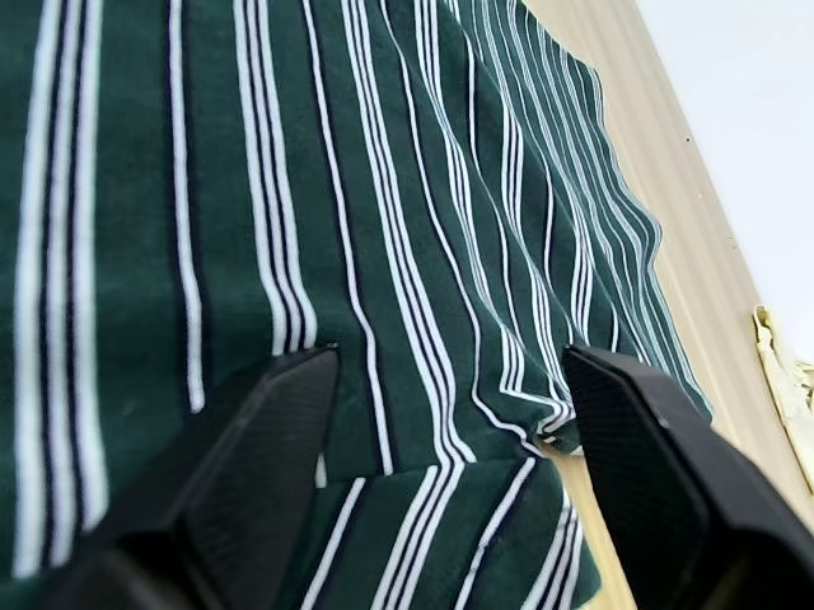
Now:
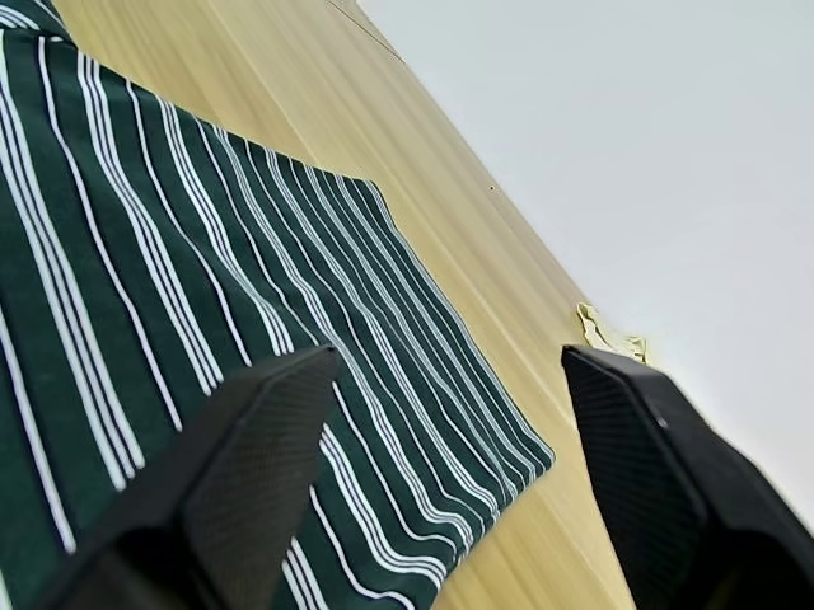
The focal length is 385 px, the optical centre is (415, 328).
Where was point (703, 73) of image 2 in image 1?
out of view
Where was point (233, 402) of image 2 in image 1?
on the gripper
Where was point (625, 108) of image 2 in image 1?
out of view
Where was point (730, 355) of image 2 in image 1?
out of view
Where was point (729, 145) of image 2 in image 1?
out of view
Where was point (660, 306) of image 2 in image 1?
out of view
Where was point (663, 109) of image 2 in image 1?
out of view
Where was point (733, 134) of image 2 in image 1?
out of view
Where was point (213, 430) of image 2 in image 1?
on the gripper
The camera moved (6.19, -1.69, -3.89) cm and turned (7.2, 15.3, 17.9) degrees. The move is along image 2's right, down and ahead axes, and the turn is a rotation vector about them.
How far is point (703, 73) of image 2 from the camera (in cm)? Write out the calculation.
Same point in image 1: out of view, so can't triangulate
Estimated depth ≈ 54.3 cm
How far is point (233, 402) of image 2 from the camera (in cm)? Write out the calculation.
Same point in image 1: it moves with the camera, so can't triangulate
Estimated depth ≈ 6.5 cm
